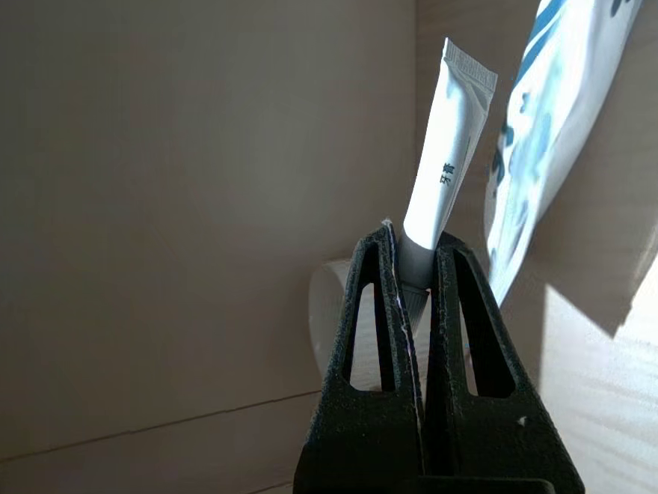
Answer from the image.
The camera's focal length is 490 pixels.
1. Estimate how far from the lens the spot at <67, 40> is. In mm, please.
Around 327 mm.
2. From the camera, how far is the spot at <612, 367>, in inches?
Around 9.5 in.
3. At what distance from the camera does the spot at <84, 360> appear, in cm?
Around 36.0 cm.
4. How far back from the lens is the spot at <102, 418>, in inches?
Around 14.5 in.
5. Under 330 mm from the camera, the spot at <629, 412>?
Yes.
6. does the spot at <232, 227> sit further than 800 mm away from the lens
No.
